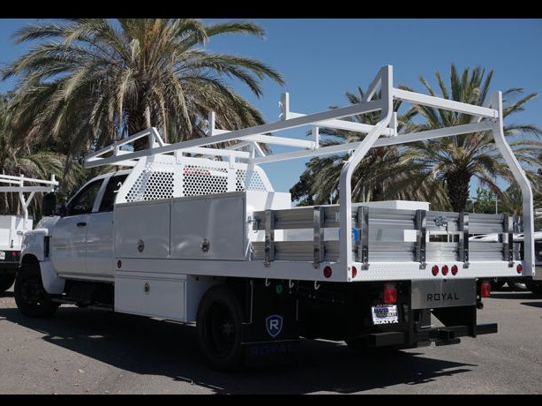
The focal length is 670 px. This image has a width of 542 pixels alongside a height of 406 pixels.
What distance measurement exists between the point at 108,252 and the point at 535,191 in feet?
52.3

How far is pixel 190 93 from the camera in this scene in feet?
52.2

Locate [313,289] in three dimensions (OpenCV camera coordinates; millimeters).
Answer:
(398, 800, 6203)

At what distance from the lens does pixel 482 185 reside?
20.3 m

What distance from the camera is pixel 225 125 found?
1607 cm

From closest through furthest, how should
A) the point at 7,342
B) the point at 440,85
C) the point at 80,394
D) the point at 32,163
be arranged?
the point at 80,394 → the point at 7,342 → the point at 440,85 → the point at 32,163

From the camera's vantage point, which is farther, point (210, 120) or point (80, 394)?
point (210, 120)

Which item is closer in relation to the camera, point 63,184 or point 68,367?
point 68,367

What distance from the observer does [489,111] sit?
6.84m

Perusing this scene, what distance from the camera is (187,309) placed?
7.15 metres

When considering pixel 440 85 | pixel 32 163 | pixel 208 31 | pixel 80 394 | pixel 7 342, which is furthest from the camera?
pixel 32 163

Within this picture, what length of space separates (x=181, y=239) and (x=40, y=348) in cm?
246

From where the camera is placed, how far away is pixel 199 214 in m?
7.05

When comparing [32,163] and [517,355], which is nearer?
[517,355]

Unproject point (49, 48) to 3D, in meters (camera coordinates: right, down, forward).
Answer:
(-5.08, -3.56, 15.36)

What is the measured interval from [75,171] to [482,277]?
73.4 feet

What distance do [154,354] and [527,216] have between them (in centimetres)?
449

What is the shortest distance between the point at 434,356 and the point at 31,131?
1177cm

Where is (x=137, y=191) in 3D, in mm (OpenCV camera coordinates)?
(-1765, -157, 8811)

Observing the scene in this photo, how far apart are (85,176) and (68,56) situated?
13496mm

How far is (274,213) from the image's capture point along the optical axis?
6207 mm

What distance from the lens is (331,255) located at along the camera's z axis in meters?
5.74

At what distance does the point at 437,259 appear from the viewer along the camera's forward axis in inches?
247
